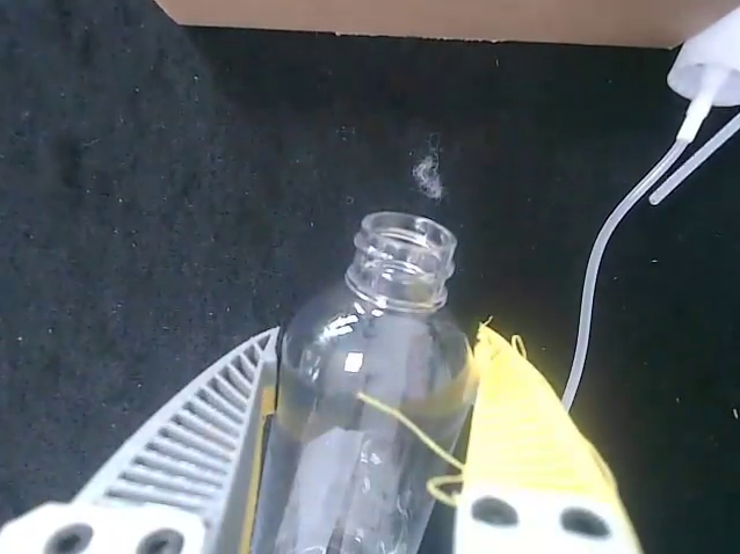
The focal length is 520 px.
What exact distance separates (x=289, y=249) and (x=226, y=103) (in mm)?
56

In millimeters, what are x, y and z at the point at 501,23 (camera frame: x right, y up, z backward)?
(41, 79, -164)

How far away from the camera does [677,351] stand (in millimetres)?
174

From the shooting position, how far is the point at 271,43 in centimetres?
18.5

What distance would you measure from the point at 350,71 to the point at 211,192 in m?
0.065

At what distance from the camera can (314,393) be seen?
0.113m

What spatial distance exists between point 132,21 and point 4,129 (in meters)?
0.062

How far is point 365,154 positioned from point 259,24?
0.058 m

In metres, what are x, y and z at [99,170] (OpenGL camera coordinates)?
(-0.097, 0.038, -0.189)

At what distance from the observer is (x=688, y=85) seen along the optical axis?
167mm

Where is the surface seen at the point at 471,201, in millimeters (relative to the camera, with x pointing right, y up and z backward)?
(35, 26, -179)

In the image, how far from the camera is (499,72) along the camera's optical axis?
0.589ft

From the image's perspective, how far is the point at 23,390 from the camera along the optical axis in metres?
0.189

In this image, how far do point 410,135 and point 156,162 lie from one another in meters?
0.090

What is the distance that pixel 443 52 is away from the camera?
181 mm

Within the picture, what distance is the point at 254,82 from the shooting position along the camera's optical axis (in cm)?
18.5

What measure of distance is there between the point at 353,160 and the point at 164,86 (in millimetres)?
73

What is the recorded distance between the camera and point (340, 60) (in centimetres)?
18.4
